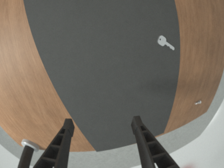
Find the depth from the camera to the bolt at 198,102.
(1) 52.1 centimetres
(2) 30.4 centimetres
2

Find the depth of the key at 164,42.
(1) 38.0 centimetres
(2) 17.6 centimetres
2

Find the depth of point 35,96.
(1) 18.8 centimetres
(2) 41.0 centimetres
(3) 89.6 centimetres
1

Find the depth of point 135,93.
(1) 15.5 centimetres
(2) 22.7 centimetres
2

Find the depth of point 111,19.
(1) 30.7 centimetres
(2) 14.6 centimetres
2

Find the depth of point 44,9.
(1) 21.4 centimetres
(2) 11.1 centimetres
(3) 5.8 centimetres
2

